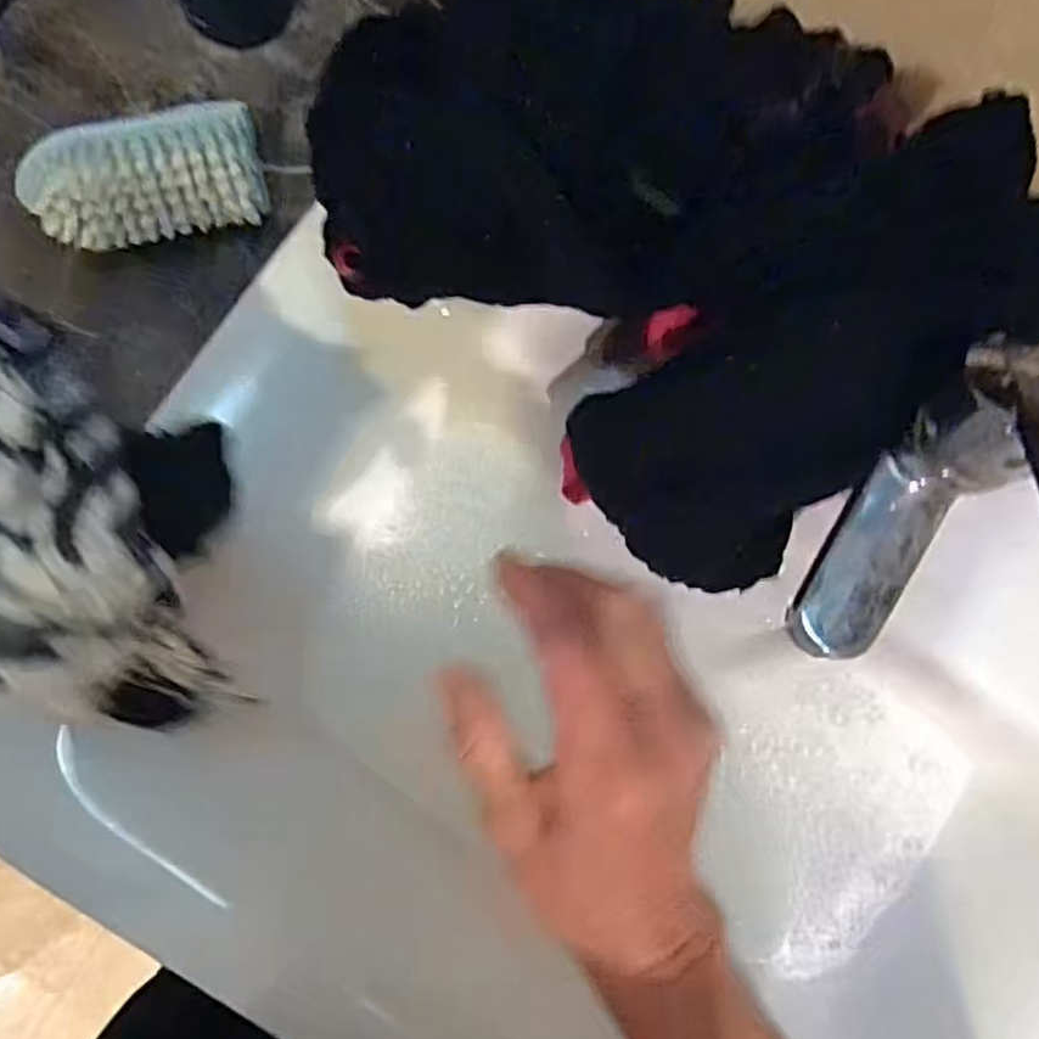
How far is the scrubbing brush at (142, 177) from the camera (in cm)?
37.5
